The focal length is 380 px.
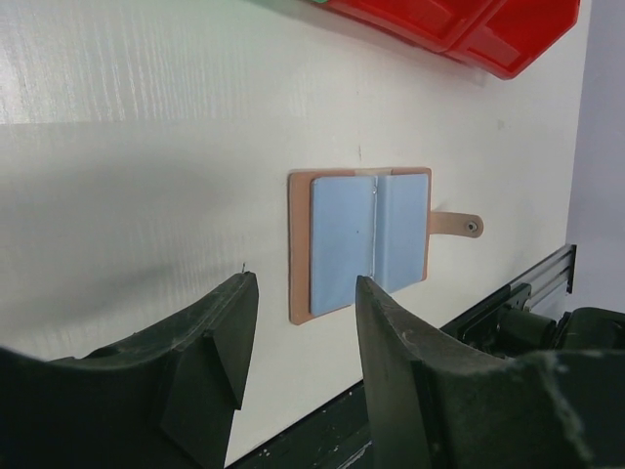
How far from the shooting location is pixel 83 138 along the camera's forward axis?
0.166m

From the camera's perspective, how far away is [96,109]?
0.549 ft

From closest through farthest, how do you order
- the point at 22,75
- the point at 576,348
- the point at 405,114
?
the point at 22,75 → the point at 405,114 → the point at 576,348

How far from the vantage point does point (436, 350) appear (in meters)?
0.076

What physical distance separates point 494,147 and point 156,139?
36.9 cm

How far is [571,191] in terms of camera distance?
0.651m

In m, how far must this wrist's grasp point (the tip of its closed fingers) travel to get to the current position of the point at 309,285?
0.116

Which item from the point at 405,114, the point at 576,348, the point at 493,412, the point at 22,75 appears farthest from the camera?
the point at 576,348

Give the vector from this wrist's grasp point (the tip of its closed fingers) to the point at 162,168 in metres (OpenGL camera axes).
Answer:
(-0.072, 0.051, -0.041)

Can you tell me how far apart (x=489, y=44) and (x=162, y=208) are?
281 millimetres

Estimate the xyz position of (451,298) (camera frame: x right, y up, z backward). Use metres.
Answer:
(0.146, -0.065, -0.414)

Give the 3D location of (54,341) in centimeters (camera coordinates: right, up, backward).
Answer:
(-11.9, -4.7, -17.1)

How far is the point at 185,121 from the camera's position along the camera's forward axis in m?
0.194

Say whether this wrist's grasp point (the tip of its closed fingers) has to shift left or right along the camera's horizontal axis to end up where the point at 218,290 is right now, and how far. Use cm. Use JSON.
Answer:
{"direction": "left", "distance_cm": 2.6}

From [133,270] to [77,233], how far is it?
0.031 metres

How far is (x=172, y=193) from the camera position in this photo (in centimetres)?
19.6

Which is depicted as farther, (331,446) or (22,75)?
(331,446)

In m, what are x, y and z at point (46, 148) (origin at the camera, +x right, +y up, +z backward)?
(-0.113, 0.038, -0.158)

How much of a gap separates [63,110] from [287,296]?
0.527 ft

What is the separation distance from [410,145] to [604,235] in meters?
0.523

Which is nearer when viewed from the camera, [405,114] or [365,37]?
[365,37]

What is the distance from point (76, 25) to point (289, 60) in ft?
0.368

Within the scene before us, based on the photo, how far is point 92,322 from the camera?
18.0 cm

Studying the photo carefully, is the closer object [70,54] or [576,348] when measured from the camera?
[70,54]

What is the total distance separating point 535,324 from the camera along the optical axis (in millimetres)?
453

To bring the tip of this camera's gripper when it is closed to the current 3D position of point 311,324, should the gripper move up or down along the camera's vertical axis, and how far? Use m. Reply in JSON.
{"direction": "down", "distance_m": 0.047}

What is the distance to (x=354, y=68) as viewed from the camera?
0.873 ft
